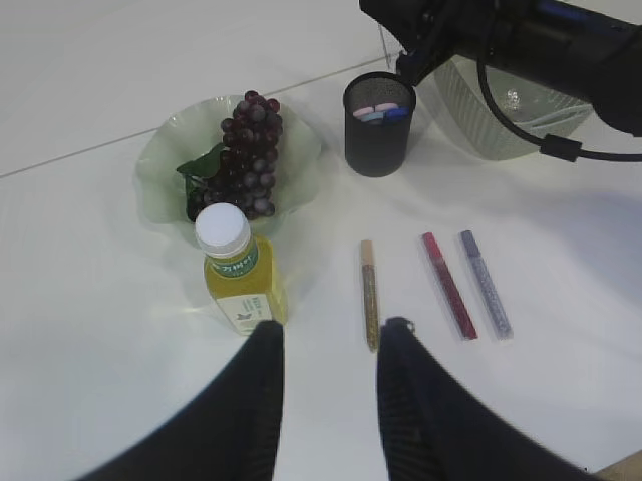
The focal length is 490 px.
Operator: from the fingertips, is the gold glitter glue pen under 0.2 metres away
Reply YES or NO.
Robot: NO
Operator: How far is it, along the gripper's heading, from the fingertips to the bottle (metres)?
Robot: 0.269 metres
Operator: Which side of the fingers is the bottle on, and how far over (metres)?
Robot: Left 0.071 metres
